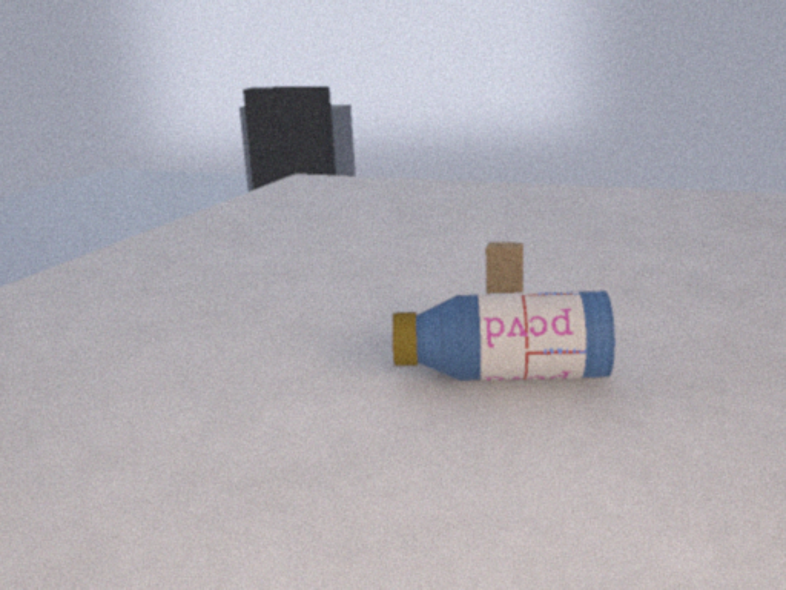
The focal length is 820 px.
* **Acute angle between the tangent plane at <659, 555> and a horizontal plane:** 0 deg
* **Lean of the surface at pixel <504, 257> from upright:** 1 deg
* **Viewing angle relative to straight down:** 71 deg
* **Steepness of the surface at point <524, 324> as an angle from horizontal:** 53 deg
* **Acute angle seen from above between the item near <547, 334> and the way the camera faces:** 86 deg
